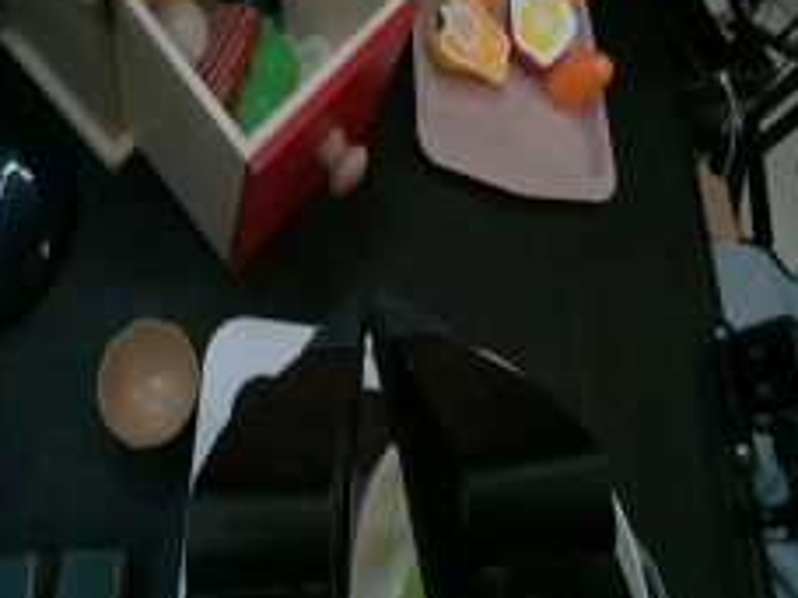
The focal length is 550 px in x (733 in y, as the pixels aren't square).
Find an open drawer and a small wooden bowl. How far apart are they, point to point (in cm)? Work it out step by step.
Open drawer: at (253, 57), depth ≈ 29.8 cm
Small wooden bowl: at (148, 379), depth ≈ 25.1 cm
Offset across the image ≈ 12.9 cm
Depth offset = 29.8 - 25.1 = 4.7 cm
Total distance = √(offset across the image² + depth offset²) = √(12.9² + 4.7²) = 13.7 cm
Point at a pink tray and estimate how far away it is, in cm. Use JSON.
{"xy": [516, 138], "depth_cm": 38.6}
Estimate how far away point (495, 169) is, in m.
0.364
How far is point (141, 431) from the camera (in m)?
0.240
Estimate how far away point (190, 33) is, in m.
0.280
